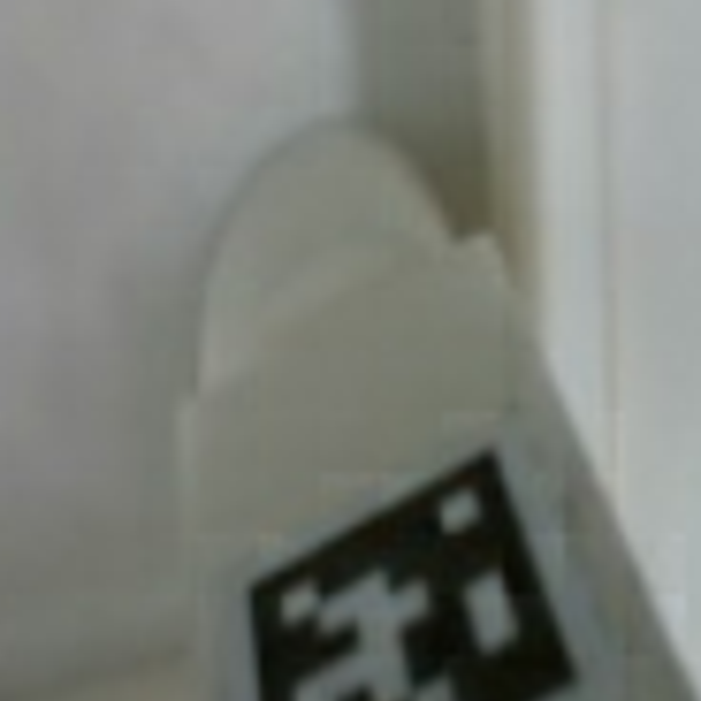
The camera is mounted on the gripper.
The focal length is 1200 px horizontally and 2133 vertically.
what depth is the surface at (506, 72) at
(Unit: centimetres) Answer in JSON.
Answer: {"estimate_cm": 12.7}
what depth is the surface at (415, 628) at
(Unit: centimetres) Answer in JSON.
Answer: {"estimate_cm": 8.2}
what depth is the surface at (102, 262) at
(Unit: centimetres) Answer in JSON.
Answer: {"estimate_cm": 13.8}
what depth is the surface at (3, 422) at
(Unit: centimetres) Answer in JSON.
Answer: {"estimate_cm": 14.0}
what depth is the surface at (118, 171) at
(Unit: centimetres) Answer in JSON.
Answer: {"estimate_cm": 13.7}
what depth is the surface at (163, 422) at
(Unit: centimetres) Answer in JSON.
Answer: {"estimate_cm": 14.3}
